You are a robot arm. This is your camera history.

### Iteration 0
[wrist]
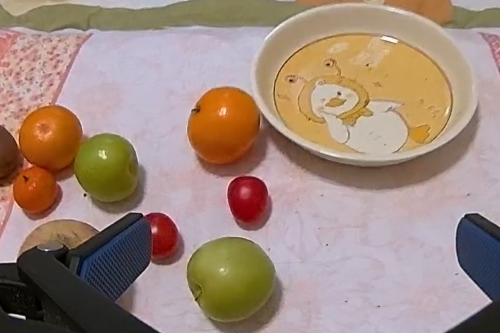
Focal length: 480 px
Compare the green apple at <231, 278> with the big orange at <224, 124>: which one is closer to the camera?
green apple


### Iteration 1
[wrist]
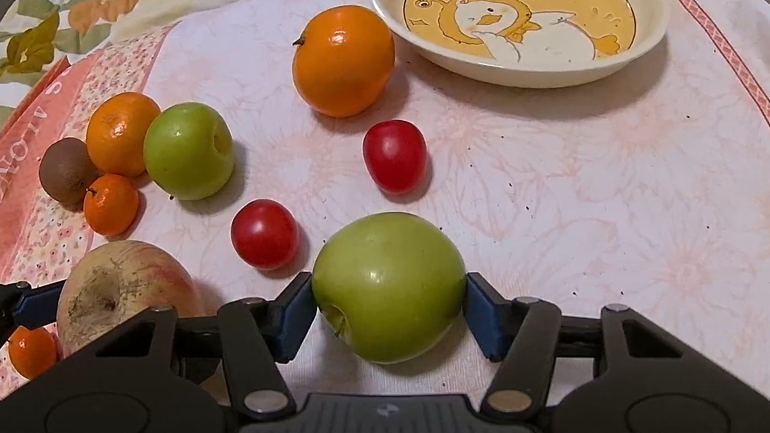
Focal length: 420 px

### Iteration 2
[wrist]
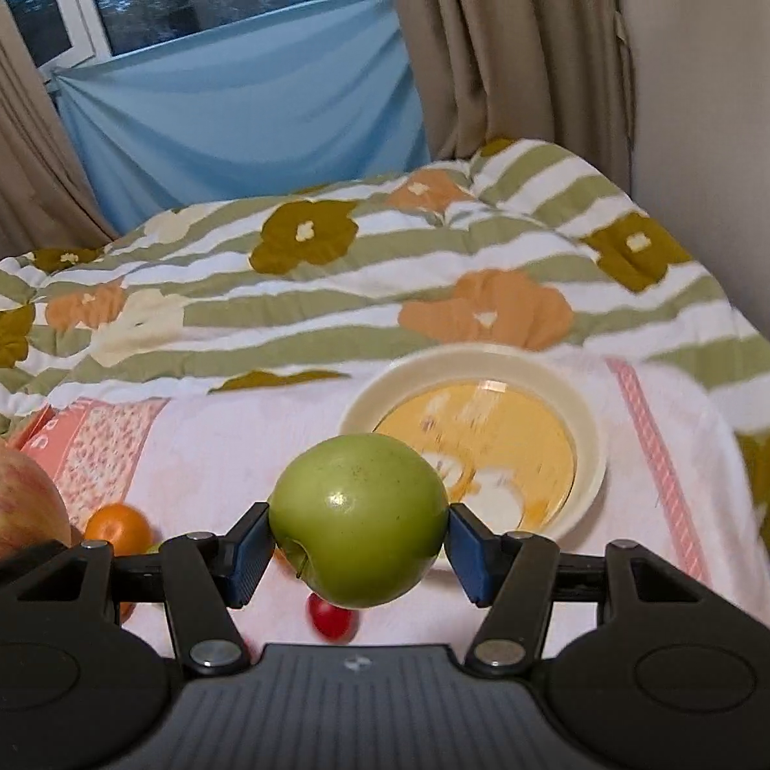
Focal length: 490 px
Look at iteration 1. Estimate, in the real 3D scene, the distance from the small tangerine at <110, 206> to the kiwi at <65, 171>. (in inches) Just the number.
2.7

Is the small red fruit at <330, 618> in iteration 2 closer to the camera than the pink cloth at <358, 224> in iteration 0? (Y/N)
Y

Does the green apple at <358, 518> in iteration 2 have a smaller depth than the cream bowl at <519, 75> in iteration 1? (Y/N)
Y

